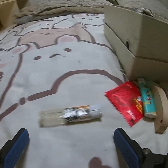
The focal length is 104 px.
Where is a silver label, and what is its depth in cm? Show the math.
Location: (70, 115)
Opposite edges: (63, 115), (89, 113)
Size in the image = sqrt((89 - 63)**2 + (115 - 113)**2) = 26 px
Actual size ~ 3.2 cm
Distance from the camera = focal length * actual size / size in the image = 104 * 3.2 / 26 = 12.8 cm
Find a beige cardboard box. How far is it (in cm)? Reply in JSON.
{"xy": [147, 39], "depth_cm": 9.7}
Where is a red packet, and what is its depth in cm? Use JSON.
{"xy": [125, 102], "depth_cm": 13.1}
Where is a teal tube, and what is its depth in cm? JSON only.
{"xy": [147, 100], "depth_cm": 11.8}
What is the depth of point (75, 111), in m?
0.13
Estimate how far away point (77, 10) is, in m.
0.58
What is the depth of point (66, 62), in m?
0.21
